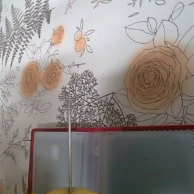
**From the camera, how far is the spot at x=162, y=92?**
13.7 cm

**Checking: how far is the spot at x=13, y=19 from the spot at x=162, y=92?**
24.6 cm

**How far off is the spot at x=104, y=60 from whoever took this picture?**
17.3 cm

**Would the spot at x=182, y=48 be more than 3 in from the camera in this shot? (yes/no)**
yes

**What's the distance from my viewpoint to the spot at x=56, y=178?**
17.3 cm

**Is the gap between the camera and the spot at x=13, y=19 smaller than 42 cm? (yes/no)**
yes

